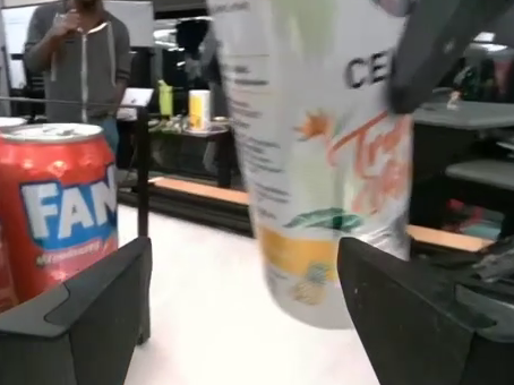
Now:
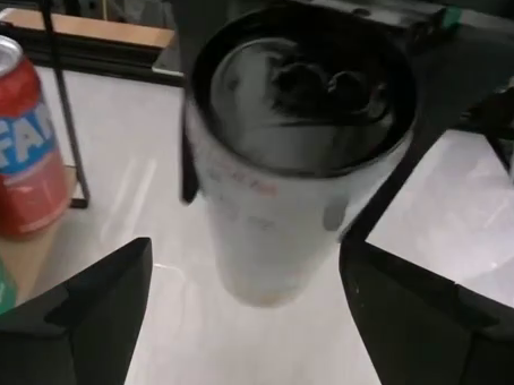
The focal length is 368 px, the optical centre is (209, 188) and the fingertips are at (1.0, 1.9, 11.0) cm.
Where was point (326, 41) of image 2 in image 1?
out of view
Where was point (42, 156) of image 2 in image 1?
[86, 242]
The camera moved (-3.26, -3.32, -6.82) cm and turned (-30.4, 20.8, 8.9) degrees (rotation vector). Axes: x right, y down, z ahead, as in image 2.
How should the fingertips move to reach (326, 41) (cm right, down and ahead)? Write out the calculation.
Match in image 1: out of view, so can't triangulate
Depth: about 10.3 cm
Right of the camera = (x - centre x) * depth / focal length = (326 - 209) * 10.3 / 368 = 3.3 cm
Down from the camera = (y - centre y) * depth / focal length = (41 - 188) * 10.3 / 368 = -4.1 cm
Offset = (right, down, depth) - fingertips = (3.3, -4.1, 10.3) - (1.0, 1.9, 11.0) = (2.3, -6.0, -0.7) cm
Would the fingertips close on that exact spot? no
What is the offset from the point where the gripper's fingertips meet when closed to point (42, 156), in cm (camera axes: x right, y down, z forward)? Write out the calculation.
Match in image 1: (86, 242)
Lens distortion: small
With the camera's turn undone = (86, 242) rotated by (30.4, -20.8, -8.9) degrees = (-112, 64)
Shift in x = -112 - 42 = -154 px
Pixels from centre = -112 - 209 = -321 px
Depth = (focal length * move right - pixels from centre * move ahead) / shift = (368 * (-3.26) - (-321) * (-6.82)) / (-154) = (-1199.68 - 2189.22) / (-154) = -3388.9 / (-154) = 22.0 cm
Right of the camera = (x - centre x) * depth / focal length = (42 - 209) * 22.0 / 368 = -10.0 cm
Down from the camera = (y - centre y) * depth / focal length = (156 - 188) * 22.0 / 368 = -1.9 cm
Offset = (right, down, depth) - fingertips = (-10.0, -1.9, 22.0) - (1.0, 1.9, 11.0) = (-11.0, -3.8, 11.0) cm
Would the fingertips close on that exact spot? no
